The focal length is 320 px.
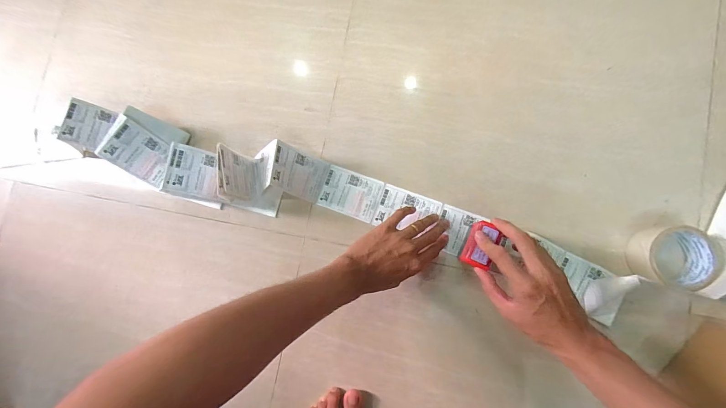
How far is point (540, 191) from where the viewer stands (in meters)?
0.53

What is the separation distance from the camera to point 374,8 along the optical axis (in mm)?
595

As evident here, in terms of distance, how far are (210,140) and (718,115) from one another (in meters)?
0.84

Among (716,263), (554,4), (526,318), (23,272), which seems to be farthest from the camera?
(23,272)

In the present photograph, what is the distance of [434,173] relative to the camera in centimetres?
55.5

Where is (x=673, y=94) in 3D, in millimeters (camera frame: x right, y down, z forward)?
(500, -176, 519)

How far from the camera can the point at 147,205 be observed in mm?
587

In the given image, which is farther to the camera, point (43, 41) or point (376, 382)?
point (43, 41)

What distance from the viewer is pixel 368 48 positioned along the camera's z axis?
57.4 cm

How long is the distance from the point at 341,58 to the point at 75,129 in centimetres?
46.0

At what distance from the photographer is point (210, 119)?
23.41 inches

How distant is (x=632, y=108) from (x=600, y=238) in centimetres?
22.1

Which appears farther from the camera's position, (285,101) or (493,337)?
(285,101)

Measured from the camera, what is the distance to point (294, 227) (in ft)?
1.85

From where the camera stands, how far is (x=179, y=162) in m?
0.50

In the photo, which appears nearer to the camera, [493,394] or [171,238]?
[493,394]

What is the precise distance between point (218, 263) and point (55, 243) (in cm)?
33.4

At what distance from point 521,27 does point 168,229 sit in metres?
0.72

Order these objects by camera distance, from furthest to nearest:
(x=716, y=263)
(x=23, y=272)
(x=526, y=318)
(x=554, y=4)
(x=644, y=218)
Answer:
(x=23, y=272), (x=554, y=4), (x=644, y=218), (x=716, y=263), (x=526, y=318)

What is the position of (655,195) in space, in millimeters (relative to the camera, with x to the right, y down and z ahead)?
(461, -13, 506)

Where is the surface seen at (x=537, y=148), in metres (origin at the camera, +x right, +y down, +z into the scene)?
(0.289, -0.092, 0.533)

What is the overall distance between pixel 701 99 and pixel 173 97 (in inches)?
35.58

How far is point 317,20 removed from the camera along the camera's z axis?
604 millimetres
